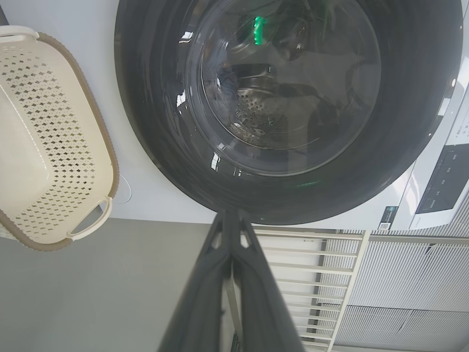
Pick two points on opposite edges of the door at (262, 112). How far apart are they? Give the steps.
Actual span ≈ 44.5 cm
Endpoints: (126, 112), (437, 112)
Span in pixels = 437 - 126 = 311 px
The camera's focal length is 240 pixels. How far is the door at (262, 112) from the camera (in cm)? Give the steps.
Depth = focal length × actual span / span in pixels = 240 × 44.5 / 311 = 34.3 cm
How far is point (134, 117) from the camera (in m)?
0.380
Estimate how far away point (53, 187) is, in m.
0.453
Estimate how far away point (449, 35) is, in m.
0.266
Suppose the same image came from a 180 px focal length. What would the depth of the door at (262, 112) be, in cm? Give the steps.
Depth = focal length × actual span / span in pixels = 180 × 44.5 / 311 = 25.8 cm
